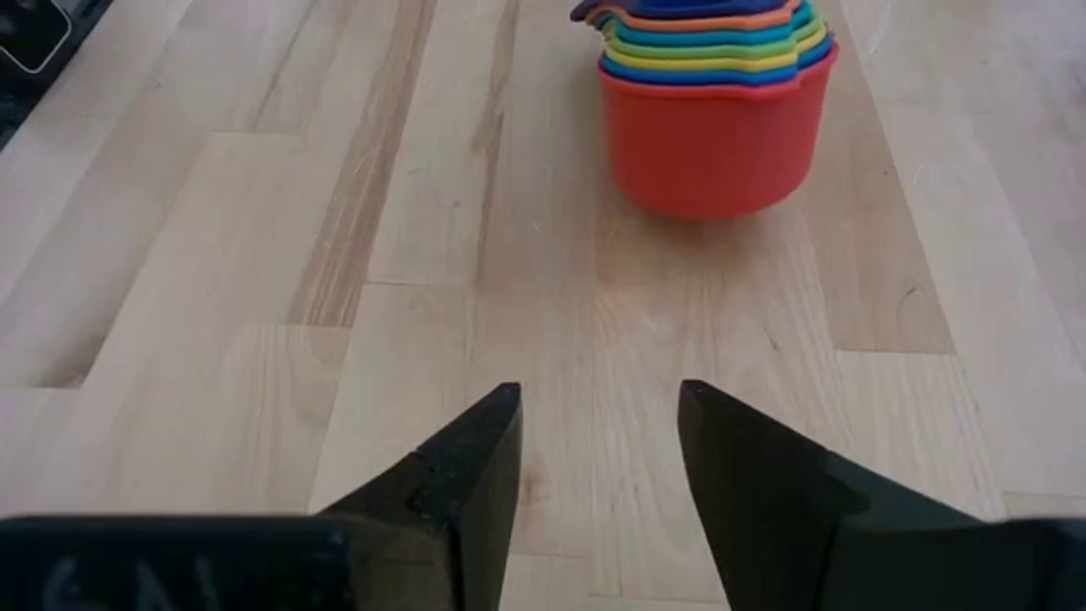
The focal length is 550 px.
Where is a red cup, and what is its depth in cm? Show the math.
Location: (710, 145)
Opposite edges: (609, 149), (818, 127)
Span in pixels = sqrt((818 - 609)^2 + (149 - 127)^2) = 210 px
Real span: about 7.6 cm
Distance = focal length * real span / span in pixels = 550 * 7.6 / 210 = 19.9 cm
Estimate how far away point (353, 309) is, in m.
0.218
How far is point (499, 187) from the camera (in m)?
0.249
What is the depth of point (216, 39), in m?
0.296
